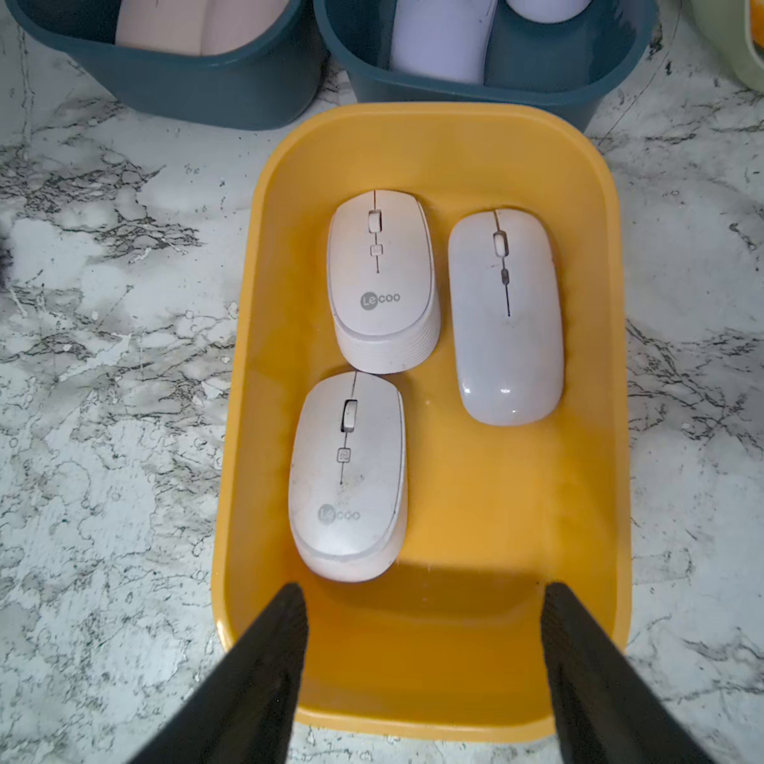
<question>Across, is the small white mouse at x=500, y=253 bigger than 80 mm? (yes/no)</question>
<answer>no</answer>
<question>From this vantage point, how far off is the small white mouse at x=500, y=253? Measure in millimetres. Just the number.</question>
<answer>216</answer>
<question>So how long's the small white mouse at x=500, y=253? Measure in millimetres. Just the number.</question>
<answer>103</answer>
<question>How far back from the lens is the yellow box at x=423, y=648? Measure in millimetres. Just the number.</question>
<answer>207</answer>
